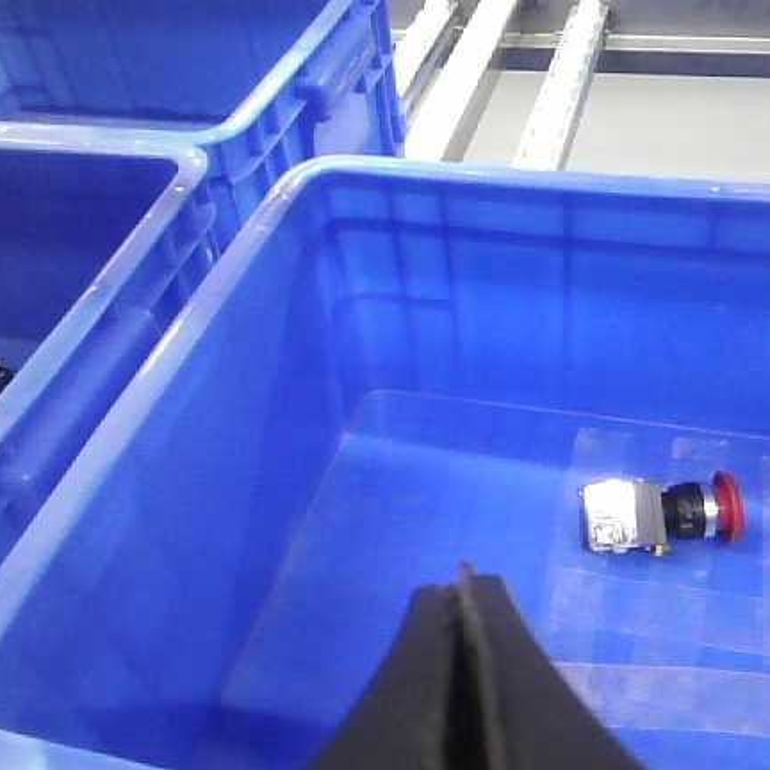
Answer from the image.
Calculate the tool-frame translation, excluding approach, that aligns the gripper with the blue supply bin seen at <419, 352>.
left: 2.1 centimetres; down: 8.2 centimetres
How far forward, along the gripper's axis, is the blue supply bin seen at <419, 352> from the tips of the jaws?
~40.4 centimetres
